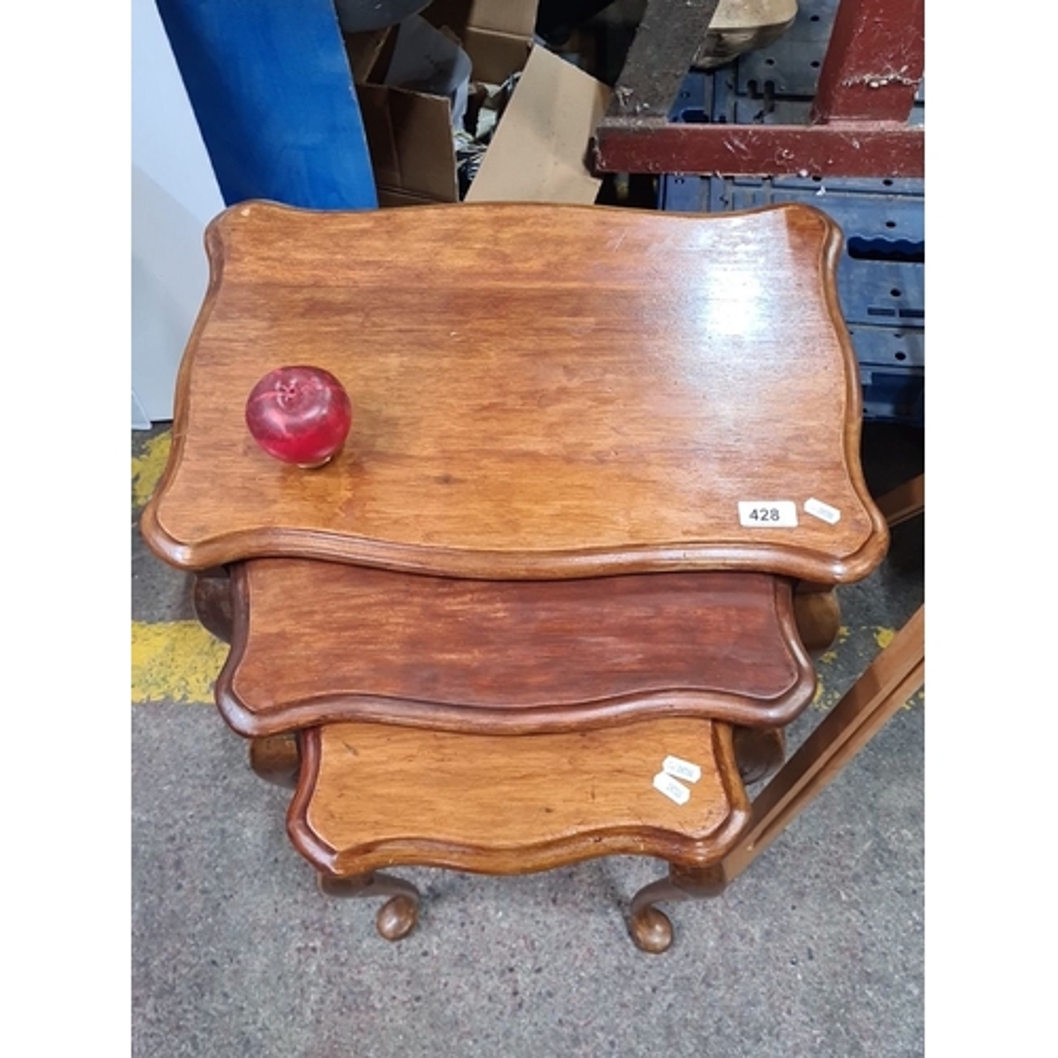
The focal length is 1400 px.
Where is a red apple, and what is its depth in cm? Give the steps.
Position in the image: (299, 415)
Edges: (248, 398), (348, 430)
Apparent span = √((348 - 248)² + (430 - 398)²) = 105 px
Actual span ≈ 7.5 cm
Distance = focal length × actual span / apparent span = 1400 × 7.5 / 105 = 100.0 cm
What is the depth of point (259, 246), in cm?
114.6
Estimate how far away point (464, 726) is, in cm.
99.1
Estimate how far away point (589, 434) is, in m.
1.06
